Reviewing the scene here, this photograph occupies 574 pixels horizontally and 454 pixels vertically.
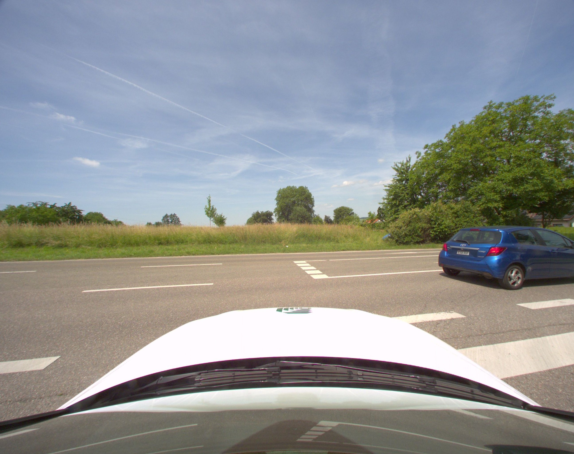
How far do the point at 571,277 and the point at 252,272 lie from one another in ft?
28.3

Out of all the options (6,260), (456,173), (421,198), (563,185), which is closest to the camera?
(6,260)

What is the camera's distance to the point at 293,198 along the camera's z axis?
73922 millimetres

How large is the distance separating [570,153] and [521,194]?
4.20 m

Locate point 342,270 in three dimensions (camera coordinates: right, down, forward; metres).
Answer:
(1.71, 1.49, 7.17)

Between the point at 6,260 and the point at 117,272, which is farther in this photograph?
the point at 6,260

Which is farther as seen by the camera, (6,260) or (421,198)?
(421,198)

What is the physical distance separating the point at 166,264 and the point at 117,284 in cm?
287

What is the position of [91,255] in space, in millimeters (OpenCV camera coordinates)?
(-9966, 1468, 10727)

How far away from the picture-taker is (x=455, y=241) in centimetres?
609

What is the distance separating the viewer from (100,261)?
9.50 meters

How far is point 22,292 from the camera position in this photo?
5023mm

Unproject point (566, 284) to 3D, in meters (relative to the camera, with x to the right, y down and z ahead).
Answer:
(6.99, 1.47, 5.45)

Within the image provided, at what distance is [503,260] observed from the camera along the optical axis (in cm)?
497

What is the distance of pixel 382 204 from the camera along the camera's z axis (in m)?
26.1

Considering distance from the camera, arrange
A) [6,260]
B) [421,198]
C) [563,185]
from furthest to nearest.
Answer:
[421,198]
[563,185]
[6,260]

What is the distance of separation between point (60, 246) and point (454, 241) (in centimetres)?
1822

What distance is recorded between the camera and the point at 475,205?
18.9 m

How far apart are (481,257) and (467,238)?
1.96 meters

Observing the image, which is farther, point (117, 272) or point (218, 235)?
point (218, 235)

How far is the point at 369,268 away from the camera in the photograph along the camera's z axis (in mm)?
7515

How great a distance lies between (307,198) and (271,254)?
207 feet

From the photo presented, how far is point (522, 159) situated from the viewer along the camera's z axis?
52.0ft
